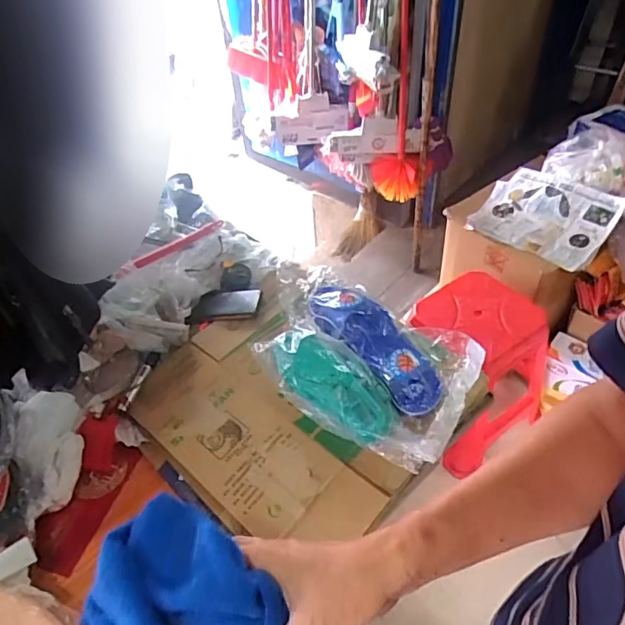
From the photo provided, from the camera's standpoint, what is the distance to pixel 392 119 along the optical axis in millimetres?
1915

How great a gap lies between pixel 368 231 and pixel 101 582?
2224 mm

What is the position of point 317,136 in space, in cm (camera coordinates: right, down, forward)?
(2.2, -74.0, 214.4)

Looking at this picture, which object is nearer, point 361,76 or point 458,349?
point 458,349

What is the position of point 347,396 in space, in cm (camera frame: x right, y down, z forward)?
(5.1, 12.5, 75.2)

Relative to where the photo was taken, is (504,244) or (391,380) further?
(504,244)

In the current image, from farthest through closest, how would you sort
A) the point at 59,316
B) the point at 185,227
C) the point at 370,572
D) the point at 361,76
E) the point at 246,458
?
the point at 361,76
the point at 185,227
the point at 246,458
the point at 59,316
the point at 370,572

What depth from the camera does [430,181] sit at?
2144 mm

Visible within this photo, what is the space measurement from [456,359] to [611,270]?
999 millimetres

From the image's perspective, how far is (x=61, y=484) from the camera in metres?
0.730

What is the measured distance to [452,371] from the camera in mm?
823

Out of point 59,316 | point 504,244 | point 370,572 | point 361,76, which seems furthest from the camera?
point 361,76

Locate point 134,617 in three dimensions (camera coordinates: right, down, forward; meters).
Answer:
(-0.119, 0.204, 0.340)

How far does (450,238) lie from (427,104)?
63.5 cm

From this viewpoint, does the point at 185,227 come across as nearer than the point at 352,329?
No

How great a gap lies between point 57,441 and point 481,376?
65.6 cm

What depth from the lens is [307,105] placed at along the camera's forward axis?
80.55 inches

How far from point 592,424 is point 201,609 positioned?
300 mm

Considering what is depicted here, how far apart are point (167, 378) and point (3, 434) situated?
25.2 cm

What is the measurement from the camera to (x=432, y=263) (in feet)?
7.699

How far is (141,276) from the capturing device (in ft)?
3.042

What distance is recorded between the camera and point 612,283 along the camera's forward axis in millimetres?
1531

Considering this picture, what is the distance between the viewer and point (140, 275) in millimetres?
924
